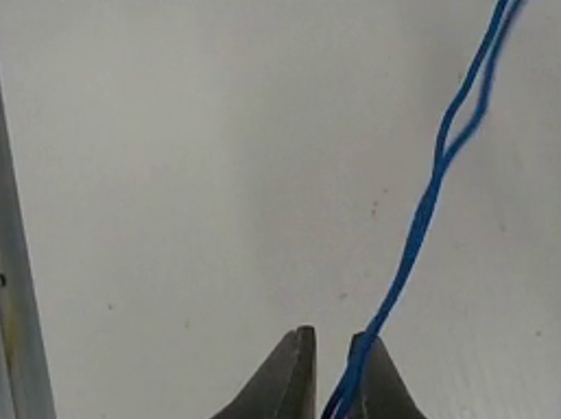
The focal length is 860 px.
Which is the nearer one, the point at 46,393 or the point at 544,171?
the point at 544,171

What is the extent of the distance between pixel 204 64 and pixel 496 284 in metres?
0.16

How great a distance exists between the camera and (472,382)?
0.28 meters

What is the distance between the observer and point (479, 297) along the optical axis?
0.936 ft

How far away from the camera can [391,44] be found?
324 millimetres

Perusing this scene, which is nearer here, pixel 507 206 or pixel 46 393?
pixel 507 206

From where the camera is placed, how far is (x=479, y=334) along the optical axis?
28.2 centimetres

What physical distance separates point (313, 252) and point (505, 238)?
0.07 meters

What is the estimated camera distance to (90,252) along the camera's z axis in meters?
0.37

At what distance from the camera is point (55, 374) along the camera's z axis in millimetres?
362

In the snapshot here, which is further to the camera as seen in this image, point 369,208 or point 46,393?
point 46,393

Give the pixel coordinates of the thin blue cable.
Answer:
[470,94]

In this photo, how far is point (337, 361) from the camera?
0.997ft

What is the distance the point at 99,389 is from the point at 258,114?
12.8cm

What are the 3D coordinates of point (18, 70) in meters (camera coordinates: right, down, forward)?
(-0.120, -0.063, 0.413)

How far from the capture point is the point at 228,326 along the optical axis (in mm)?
329

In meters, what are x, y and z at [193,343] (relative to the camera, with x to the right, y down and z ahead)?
(-0.033, 0.052, 0.334)
